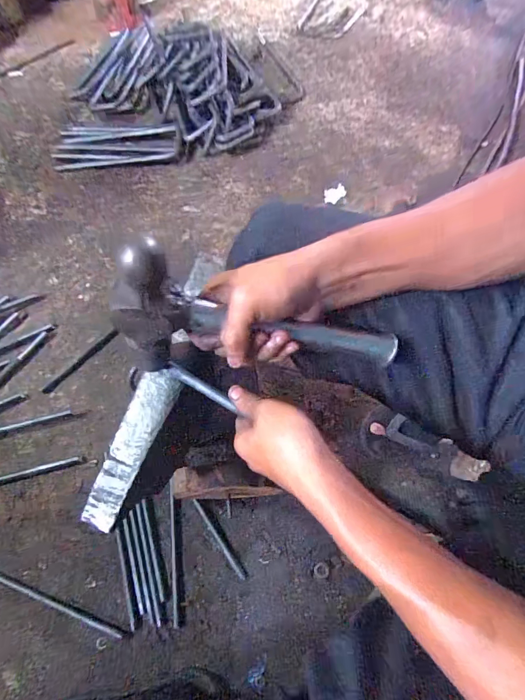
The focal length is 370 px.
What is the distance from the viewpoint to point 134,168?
1087 millimetres

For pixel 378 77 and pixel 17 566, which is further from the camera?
pixel 378 77

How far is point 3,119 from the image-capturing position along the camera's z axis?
1.204m

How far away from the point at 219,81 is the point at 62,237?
0.558 metres

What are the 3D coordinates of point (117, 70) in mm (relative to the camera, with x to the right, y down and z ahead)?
(-435, -797, 1231)

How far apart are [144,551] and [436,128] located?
1.274 metres

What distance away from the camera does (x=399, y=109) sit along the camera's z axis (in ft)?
3.927

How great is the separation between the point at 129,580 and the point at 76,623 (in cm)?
9.8

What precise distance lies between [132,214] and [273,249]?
372 millimetres

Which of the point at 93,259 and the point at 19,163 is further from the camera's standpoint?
the point at 19,163

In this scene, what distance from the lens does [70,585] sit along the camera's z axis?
0.542 metres

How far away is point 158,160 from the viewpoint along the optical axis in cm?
108.8

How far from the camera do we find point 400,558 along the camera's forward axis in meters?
0.213

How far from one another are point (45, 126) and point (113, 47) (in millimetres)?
345

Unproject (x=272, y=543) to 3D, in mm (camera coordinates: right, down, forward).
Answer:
(18, 346, 598)

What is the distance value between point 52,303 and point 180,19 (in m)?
1.093

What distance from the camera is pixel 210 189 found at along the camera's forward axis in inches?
41.10

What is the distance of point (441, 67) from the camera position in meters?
1.302

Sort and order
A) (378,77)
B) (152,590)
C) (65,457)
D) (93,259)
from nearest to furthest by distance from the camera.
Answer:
(152,590)
(65,457)
(93,259)
(378,77)

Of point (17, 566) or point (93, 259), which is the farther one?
point (93, 259)

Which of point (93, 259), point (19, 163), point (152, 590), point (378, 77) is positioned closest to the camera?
point (152, 590)

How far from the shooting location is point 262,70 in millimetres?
1247

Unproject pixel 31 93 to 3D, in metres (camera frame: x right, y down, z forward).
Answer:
(-0.723, -0.768, 1.264)
